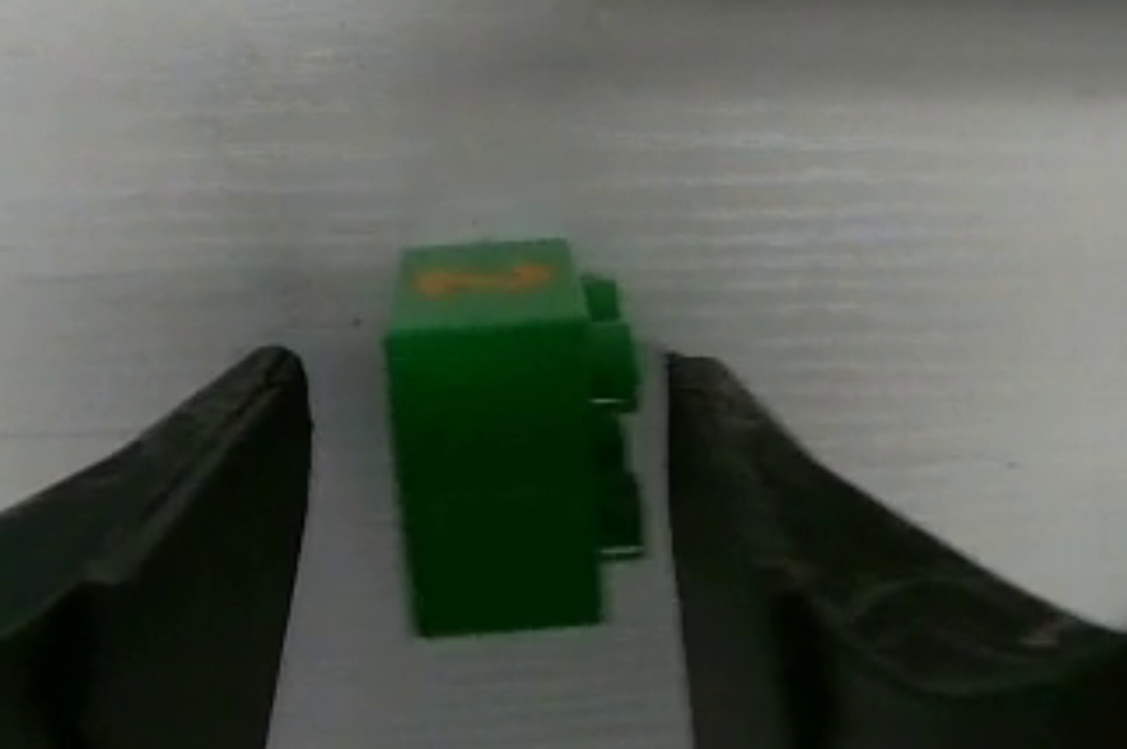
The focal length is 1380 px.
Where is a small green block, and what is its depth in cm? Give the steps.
Position in the image: (498, 512)
Opposite edges: (503, 244), (532, 628)
Size in pixels = sqrt((532 - 503)^2 + (628 - 244)^2) = 385 px
Real size ≈ 4.0 cm
Distance from the camera = focal length * real size / size in pixels = 1380 * 4.0 / 385 = 14.3 cm
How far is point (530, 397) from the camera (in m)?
0.132
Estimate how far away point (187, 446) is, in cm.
11.2
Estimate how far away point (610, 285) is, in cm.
15.5
